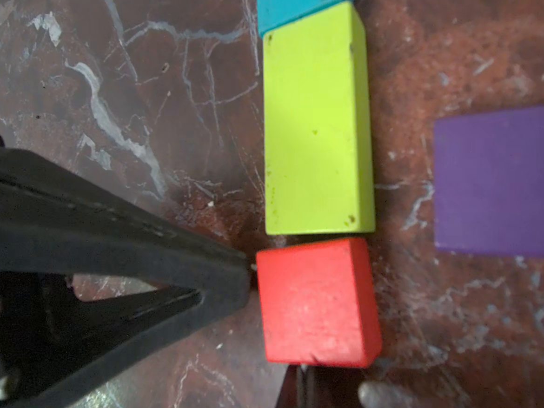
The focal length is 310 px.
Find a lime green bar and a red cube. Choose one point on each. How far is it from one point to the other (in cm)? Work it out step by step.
Lime green bar: at (317, 134), depth ≈ 8.8 cm
Red cube: at (314, 279), depth ≈ 8.4 cm
Offset in the image plane ≈ 3.7 cm
Depth offset = 8.8 - 8.4 = 0.4 cm
Distance = √(offset in the image plane² + depth offset²) = √(3.7² + 0.4²) = 3.7 cm
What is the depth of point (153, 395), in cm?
13.2
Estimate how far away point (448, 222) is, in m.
0.070
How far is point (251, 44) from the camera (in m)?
0.122
